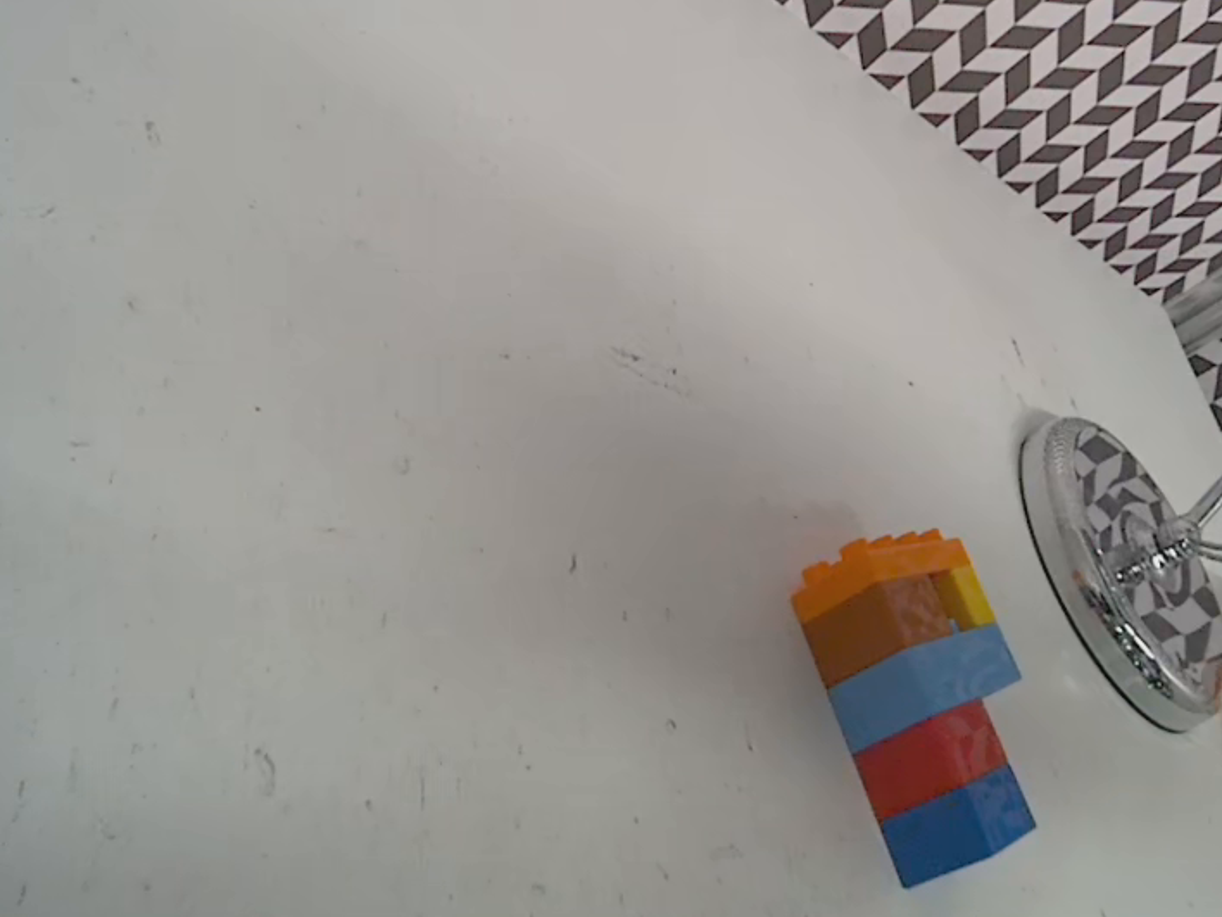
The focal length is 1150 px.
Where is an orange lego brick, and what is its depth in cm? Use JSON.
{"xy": [894, 613], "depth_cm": 35.2}
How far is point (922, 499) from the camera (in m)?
0.468
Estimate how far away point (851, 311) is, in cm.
50.8
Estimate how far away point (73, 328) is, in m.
0.238
